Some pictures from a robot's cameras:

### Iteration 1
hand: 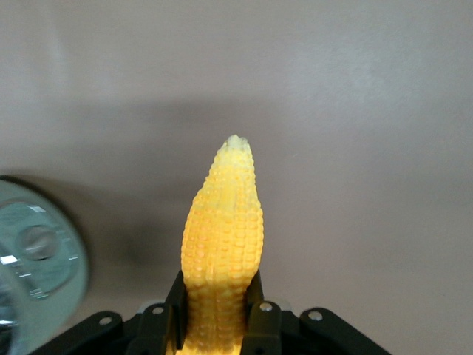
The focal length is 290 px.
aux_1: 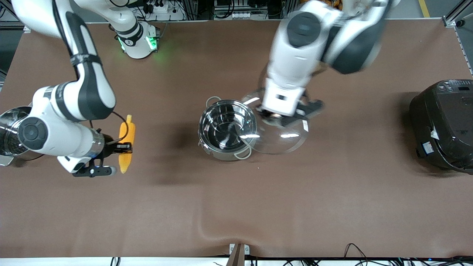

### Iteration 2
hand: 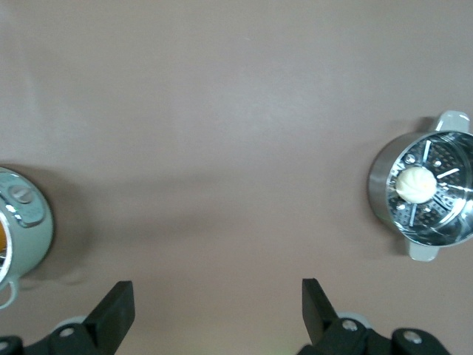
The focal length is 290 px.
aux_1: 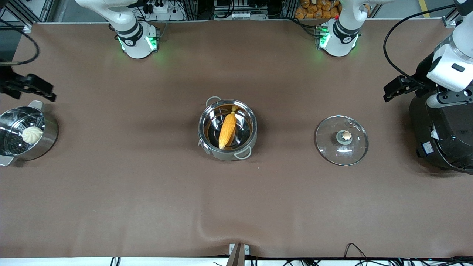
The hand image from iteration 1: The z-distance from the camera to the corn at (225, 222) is 5.4 in.
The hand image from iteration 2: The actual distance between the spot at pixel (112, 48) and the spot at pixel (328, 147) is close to 19.5 in.
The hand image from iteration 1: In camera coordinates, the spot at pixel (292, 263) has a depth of 15.8 in.
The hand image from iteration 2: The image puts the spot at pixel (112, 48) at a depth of 22.7 in.
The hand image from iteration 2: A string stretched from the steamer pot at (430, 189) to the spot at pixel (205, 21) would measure 23.0 in.
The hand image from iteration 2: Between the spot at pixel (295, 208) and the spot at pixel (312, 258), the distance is 5.0 in.
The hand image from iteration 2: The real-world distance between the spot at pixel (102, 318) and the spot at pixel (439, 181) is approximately 27.8 in.
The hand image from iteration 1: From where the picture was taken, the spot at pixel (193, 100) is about 13.9 in away.
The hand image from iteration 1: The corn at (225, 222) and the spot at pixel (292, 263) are 11.6 in apart.
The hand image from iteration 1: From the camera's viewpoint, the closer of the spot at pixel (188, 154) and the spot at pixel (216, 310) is the spot at pixel (216, 310).
